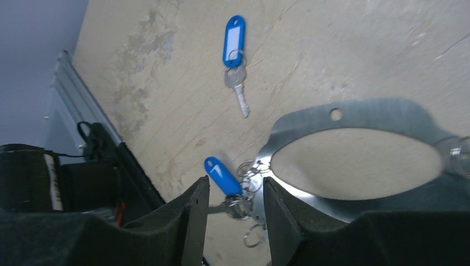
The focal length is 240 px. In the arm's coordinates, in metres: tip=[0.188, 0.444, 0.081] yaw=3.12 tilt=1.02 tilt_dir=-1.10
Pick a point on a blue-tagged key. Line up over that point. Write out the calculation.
Blue-tagged key: at (232, 57)
Going straight down, the gripper lands at: (283, 170)
Offset right in the image ≈ -0.045 m
Offset up in the image ≈ 0.101 m
Image right, in the arm's axes = (cos(yaw), sin(yaw)) = (cos(3.12), sin(3.12)) = (-1.000, 0.022)
Image up, in the arm's axes = (-sin(yaw), cos(yaw)) = (-0.022, -1.000)
Move = offset right × image right + offset up × image up = -0.045 × (-1.000, 0.022) + 0.101 × (-0.022, -1.000) = (0.043, -0.102) m
Target = tip + move = (0.188, 0.444) + (0.043, -0.102) = (0.231, 0.342) m
Distance to move = √(0.043² + (-0.102)²) = 0.111 m
Lined up before moving (within 0.02 m)? 0.111 ≥ 0.02, so no
